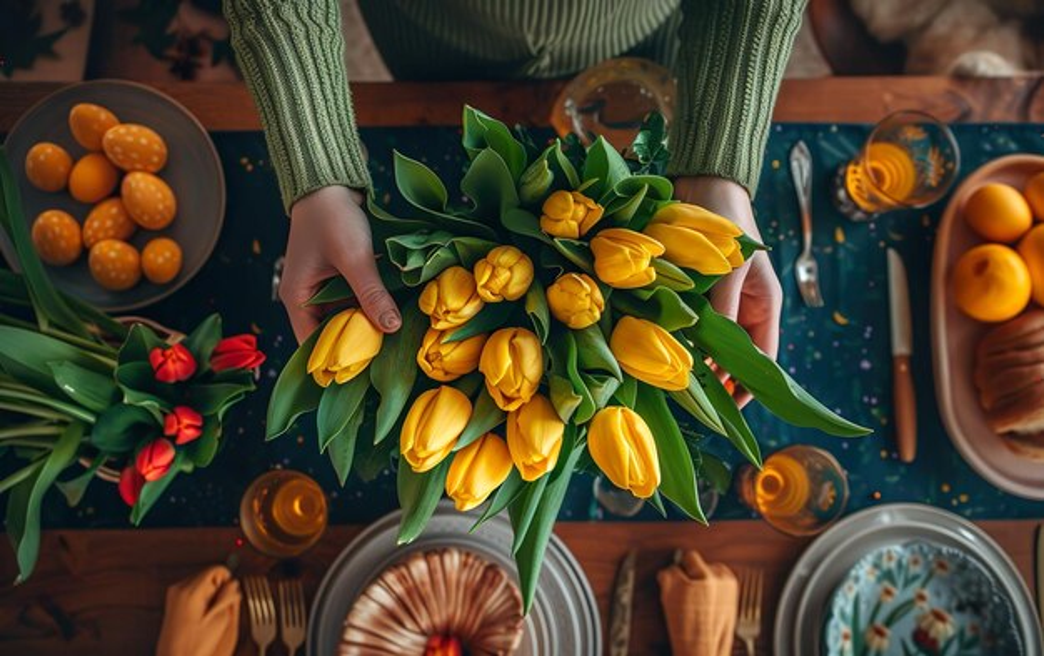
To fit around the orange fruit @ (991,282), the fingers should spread 7 centimetres.
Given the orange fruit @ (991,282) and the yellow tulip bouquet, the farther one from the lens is the orange fruit.
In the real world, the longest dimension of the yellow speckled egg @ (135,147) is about 5 centimetres.
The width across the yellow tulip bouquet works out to 29 centimetres.
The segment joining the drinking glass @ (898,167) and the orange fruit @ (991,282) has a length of 13 centimetres.
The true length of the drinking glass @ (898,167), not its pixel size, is 12 centimetres.
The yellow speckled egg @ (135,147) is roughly 4 centimetres across.
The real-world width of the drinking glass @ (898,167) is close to 8 centimetres.
